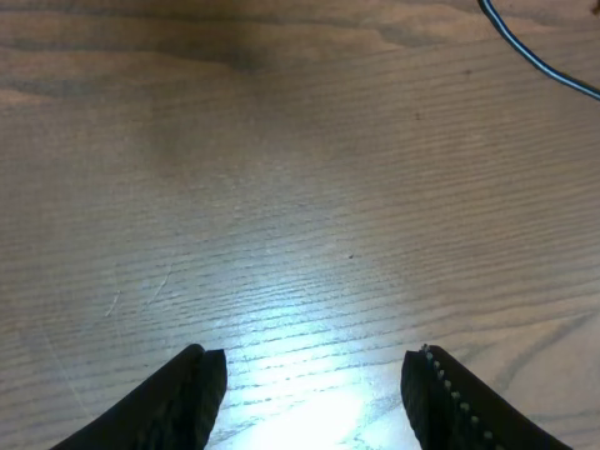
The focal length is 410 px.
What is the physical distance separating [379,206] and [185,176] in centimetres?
10.3

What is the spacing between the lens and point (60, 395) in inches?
8.15

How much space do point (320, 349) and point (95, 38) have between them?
0.192 metres

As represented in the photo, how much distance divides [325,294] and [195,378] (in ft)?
0.469

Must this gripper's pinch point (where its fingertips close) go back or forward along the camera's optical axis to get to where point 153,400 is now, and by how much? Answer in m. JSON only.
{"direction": "back", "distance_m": 0.026}

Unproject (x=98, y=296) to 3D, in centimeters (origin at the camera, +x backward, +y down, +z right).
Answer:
(-20.3, 3.5, -9.9)

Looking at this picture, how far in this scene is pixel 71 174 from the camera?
193 mm

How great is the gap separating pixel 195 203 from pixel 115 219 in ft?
0.126

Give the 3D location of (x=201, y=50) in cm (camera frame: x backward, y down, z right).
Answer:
(-19.6, -8.3, -4.7)

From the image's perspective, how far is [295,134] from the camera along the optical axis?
0.209 metres

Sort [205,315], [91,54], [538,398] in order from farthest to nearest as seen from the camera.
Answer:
1. [538,398]
2. [205,315]
3. [91,54]

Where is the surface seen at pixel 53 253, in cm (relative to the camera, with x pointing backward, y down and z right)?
(-19.7, 1.3, -11.7)

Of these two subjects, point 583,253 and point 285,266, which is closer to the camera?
point 285,266

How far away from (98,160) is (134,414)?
6.27 inches

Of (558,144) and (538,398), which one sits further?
(538,398)

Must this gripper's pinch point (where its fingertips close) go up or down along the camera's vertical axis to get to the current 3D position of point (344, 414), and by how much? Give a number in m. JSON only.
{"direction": "down", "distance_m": 0.078}

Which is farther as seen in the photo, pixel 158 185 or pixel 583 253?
pixel 583 253

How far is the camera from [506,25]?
221 millimetres

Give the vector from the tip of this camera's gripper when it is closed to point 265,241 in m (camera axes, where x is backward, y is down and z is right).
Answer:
(-0.119, -0.025, -0.021)

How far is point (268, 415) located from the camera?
0.229 metres

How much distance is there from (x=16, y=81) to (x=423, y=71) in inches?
7.71

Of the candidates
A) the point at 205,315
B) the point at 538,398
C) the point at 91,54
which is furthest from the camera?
the point at 538,398

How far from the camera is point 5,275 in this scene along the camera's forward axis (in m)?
0.195

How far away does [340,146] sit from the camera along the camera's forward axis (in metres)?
0.214

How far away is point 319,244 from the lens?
220 mm

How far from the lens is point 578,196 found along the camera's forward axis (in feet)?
0.802

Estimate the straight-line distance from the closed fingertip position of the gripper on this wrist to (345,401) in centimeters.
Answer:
15.9
